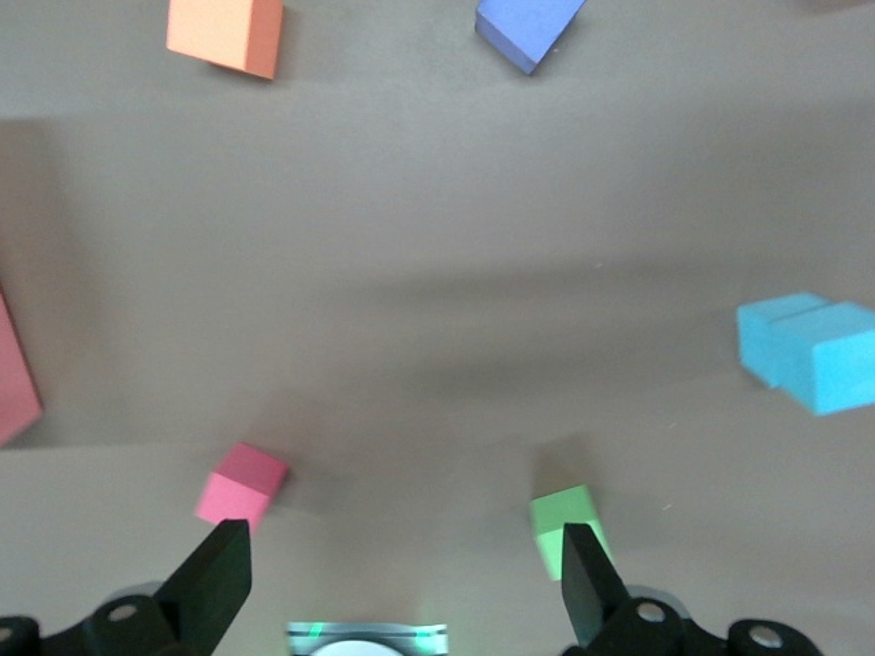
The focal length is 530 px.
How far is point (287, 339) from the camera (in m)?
0.533
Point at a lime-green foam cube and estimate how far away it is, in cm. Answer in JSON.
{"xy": [569, 506], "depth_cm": 54.6}
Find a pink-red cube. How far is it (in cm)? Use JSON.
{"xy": [244, 484], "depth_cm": 52.4}
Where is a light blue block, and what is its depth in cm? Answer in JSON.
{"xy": [825, 345], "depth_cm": 39.0}
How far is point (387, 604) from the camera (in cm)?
63.4
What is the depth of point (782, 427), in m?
0.537
